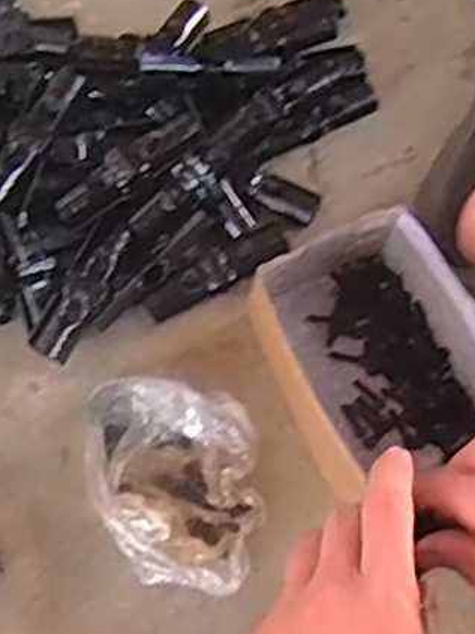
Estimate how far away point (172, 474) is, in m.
0.704
